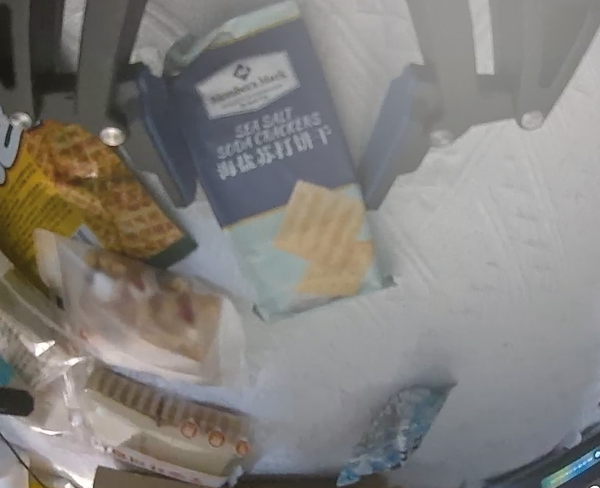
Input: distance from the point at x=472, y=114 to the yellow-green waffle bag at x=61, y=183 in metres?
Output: 0.142
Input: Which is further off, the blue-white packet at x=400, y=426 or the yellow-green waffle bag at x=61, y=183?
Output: blue-white packet
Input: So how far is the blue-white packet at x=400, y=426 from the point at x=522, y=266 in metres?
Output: 0.107
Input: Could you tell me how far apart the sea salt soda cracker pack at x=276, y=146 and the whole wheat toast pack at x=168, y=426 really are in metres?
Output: 0.164
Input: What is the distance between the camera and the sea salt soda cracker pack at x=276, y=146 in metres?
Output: 0.103
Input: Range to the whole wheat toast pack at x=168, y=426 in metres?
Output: 0.161
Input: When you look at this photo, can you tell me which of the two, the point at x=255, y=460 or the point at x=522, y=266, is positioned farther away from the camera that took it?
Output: point at x=255, y=460
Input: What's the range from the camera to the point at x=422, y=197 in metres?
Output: 0.129
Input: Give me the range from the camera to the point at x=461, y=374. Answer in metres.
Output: 0.174
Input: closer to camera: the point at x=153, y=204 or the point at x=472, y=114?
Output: point at x=472, y=114
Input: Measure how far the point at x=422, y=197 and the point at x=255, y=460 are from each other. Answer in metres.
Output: 0.222
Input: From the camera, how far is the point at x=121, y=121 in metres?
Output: 0.072
